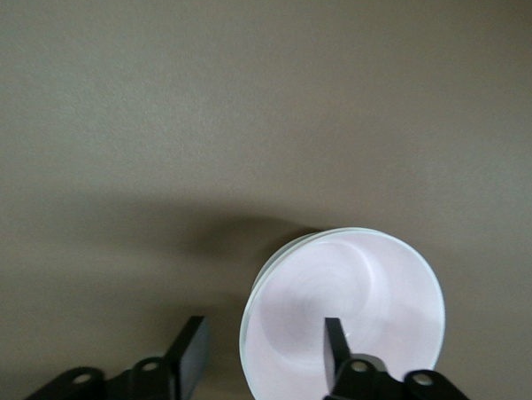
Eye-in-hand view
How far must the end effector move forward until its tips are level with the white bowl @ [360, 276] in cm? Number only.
6.1
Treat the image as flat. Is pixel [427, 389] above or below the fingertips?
Below.
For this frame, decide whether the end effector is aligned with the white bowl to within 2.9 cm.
No.
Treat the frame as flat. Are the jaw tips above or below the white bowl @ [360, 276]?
Below.
